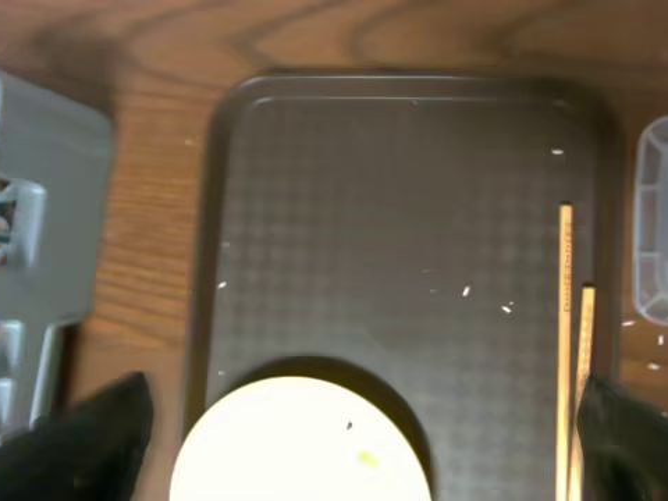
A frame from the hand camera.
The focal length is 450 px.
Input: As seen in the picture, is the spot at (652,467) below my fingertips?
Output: Yes
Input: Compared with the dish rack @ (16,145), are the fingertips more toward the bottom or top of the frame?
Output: Bottom
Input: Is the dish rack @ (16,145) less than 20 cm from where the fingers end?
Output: No
